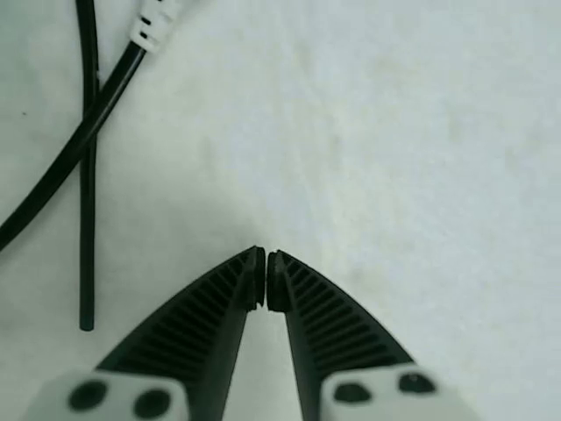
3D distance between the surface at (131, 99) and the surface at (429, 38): 4.0 inches
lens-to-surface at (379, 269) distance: 5.5 inches
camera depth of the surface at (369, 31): 5.2 inches
